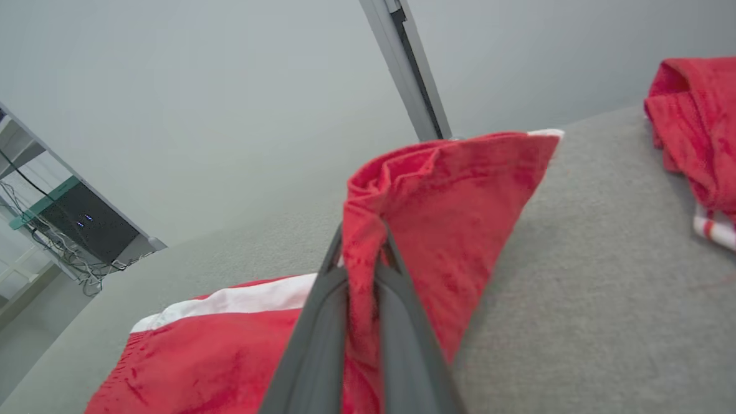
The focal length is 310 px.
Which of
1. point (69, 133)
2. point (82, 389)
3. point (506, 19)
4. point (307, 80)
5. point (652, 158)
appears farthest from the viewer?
point (69, 133)

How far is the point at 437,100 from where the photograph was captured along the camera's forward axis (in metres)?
0.568

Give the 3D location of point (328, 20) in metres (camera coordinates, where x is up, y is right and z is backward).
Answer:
(0.312, -0.065, -0.508)

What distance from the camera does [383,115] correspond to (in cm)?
60.2

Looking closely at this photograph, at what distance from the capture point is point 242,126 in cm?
68.0

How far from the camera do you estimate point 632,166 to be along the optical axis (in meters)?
0.212

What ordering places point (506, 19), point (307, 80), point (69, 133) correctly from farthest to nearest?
point (69, 133), point (307, 80), point (506, 19)

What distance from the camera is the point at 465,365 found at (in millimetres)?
158

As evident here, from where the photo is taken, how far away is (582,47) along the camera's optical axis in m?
0.468

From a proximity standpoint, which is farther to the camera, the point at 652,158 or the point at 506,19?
the point at 506,19

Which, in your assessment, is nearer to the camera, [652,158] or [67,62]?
[652,158]

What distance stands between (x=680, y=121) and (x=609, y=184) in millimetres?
57

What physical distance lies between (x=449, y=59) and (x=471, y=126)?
0.436 feet

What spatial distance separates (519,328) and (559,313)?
2.2 centimetres

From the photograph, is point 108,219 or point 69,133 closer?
point 69,133

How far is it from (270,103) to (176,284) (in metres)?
0.396

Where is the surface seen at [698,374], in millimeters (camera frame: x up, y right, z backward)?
(-68, 134, -115)

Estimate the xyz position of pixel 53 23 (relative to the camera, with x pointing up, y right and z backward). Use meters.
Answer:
(0.382, -0.652, -0.594)

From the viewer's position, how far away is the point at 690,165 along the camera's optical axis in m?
0.166

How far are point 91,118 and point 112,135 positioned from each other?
0.060 m

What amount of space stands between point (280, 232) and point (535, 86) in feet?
1.582

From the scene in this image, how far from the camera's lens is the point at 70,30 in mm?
599

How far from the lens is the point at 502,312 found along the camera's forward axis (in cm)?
17.1
